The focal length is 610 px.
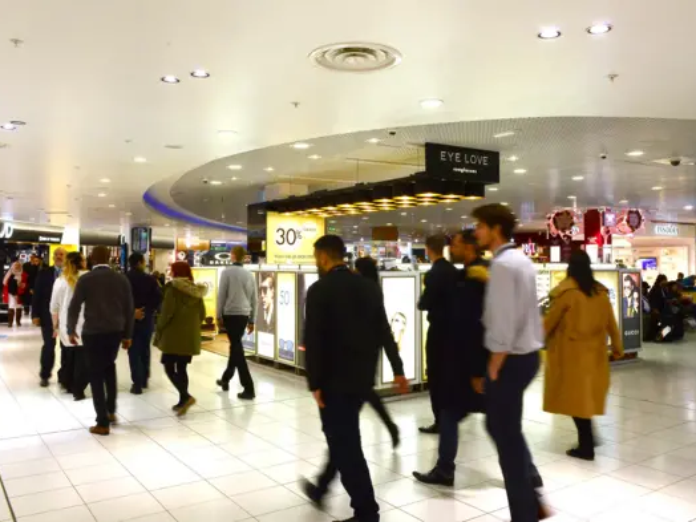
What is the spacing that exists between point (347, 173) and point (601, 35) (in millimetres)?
8751

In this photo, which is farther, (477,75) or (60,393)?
(60,393)

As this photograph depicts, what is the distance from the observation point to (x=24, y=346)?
36.0 ft

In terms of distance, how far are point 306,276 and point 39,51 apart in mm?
3955

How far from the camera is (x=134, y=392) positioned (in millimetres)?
6906

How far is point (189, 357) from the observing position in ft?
19.4

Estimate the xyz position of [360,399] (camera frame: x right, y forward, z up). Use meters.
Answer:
(0.07, 3.19, -0.73)

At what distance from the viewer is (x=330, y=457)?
345cm

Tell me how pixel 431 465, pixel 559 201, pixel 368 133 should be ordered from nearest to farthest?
1. pixel 431 465
2. pixel 368 133
3. pixel 559 201

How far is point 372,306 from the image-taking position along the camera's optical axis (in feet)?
10.5

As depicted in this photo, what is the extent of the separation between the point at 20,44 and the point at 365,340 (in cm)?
357

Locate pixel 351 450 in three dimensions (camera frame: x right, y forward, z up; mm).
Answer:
(16, 3169, -991)

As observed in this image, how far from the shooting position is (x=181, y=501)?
3.74m

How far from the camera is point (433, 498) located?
378 centimetres

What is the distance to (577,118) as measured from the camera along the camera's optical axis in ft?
25.6

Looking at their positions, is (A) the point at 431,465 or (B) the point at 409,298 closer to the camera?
(A) the point at 431,465

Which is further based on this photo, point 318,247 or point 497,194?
point 497,194

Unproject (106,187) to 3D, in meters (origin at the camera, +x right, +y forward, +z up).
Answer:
(-5.23, 12.98, 1.58)

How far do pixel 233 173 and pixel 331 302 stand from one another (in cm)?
959

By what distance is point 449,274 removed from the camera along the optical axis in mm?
4152

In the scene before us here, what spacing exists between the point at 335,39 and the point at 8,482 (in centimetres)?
389

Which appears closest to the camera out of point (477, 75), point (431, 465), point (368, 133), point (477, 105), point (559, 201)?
point (431, 465)

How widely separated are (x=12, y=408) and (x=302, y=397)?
9.84ft
